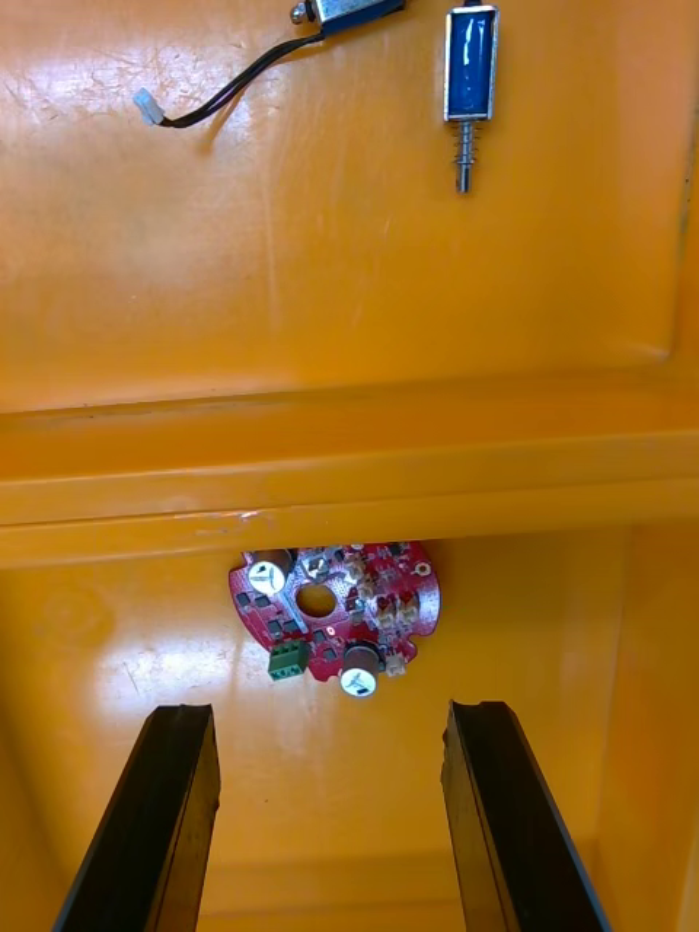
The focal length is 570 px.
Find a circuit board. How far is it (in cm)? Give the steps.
Location: (385, 600)
Opposite edges: (242, 621), (438, 604)
Size in the image = √((438 - 242)² + (621 - 604)²) = 197 px
True size ≈ 8.8 cm
Depth = focal length × true size / size in the image = 570 × 8.8 / 197 = 25.5 cm
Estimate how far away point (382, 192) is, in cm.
20.4
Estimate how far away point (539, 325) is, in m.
0.220
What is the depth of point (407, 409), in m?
0.203
